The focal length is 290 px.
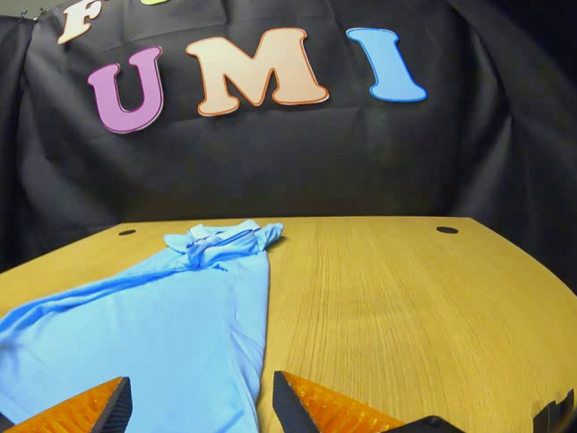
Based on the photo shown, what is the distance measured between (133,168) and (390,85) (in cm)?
80.9

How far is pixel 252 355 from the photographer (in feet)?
0.712

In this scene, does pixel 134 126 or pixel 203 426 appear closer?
pixel 203 426

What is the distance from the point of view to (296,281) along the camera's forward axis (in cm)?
38.0

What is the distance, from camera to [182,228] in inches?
28.70

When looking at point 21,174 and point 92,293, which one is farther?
point 21,174

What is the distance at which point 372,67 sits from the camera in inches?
26.21

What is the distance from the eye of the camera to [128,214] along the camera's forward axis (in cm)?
82.6

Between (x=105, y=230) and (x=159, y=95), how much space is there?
20.35 inches

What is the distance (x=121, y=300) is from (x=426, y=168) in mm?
788

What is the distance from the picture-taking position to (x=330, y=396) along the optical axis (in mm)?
106

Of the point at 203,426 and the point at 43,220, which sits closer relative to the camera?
the point at 203,426

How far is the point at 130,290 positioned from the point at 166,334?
13.7 centimetres

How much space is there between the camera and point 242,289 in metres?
0.346

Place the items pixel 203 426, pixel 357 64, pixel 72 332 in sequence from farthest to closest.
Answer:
pixel 357 64, pixel 72 332, pixel 203 426

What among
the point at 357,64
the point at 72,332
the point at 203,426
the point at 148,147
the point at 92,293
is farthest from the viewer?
the point at 148,147

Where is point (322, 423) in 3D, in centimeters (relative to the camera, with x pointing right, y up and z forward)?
(2.1, -8.7, 8.3)

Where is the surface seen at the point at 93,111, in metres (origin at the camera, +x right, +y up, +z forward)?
(-0.579, 0.419, 0.709)

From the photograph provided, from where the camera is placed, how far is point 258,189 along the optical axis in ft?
2.574

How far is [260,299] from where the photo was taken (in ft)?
1.037

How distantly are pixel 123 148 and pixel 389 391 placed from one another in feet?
2.983

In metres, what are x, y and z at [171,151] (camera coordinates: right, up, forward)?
(-0.321, 0.224, 0.759)

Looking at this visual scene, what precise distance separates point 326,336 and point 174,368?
0.478ft
